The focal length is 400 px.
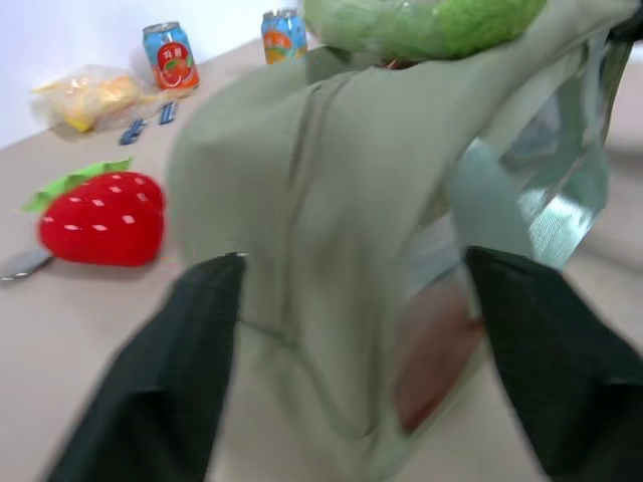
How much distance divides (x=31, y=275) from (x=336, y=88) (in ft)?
0.96

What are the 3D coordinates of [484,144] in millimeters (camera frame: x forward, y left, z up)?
(115, -47, 28)

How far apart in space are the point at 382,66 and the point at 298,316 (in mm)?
86

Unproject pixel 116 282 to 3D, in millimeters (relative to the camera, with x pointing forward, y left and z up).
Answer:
(280, 148, -31)

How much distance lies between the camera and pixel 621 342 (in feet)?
0.21

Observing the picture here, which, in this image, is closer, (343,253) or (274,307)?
(343,253)

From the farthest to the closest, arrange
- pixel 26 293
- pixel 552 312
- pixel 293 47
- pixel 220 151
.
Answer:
pixel 293 47
pixel 26 293
pixel 220 151
pixel 552 312

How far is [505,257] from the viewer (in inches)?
3.44

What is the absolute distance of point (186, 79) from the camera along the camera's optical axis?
0.56 meters

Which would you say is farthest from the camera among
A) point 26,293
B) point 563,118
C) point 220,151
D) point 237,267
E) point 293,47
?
point 293,47

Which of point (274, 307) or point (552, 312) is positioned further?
point (274, 307)

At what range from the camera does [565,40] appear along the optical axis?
128mm

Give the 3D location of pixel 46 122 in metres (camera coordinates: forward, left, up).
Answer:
(0.509, 0.362, 0.154)

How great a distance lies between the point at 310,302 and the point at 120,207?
209 mm

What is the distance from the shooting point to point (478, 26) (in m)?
0.11

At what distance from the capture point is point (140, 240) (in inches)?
10.70

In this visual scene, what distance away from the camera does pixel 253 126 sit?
0.398ft

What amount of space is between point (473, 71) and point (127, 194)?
0.26 meters

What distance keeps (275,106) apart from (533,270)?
8.8 cm

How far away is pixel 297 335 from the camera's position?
0.13 m

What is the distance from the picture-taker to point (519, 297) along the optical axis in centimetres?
7.6

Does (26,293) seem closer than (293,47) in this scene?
Yes

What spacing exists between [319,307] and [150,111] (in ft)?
1.61
